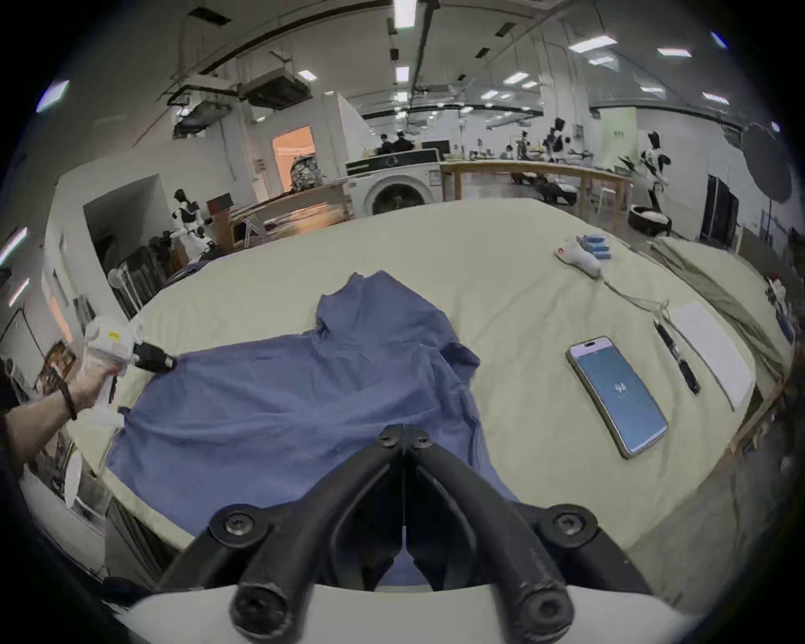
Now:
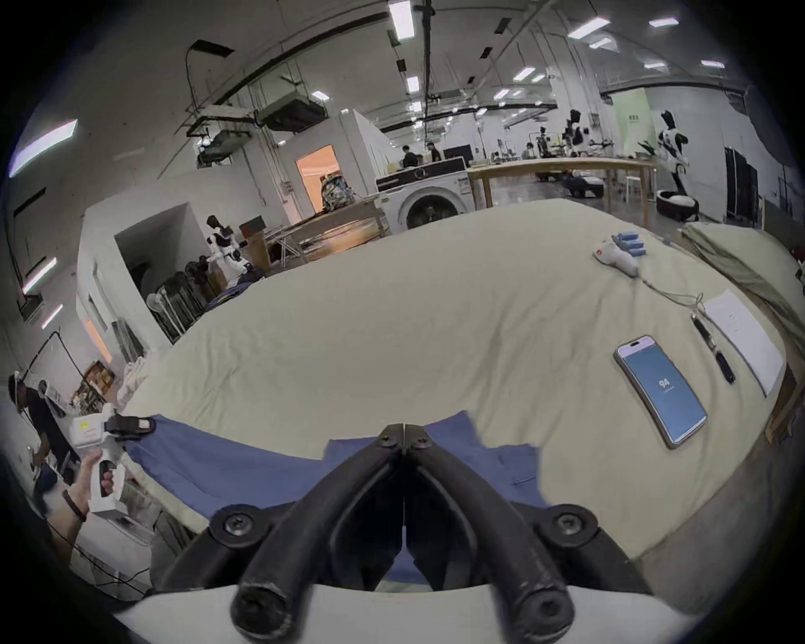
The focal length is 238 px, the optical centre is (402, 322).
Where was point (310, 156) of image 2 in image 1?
[287, 135]
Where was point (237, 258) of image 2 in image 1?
[200, 235]
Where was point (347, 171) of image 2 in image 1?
[322, 154]
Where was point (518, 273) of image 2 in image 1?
[473, 265]
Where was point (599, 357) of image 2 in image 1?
[549, 355]
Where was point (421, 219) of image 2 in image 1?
[387, 207]
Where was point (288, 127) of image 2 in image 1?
[269, 104]
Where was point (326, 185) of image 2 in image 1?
[296, 165]
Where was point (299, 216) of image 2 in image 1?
[267, 195]
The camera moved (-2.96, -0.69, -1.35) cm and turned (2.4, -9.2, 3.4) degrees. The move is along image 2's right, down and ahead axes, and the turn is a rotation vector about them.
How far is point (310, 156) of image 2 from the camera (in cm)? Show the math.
Match in image 1: (287, 135)
Lens distortion: too large to triangulate
Depth ≈ 531.2 cm
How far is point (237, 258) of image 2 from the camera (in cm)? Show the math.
Match in image 1: (200, 235)
Lens distortion: too large to triangulate
Depth ≈ 332.2 cm
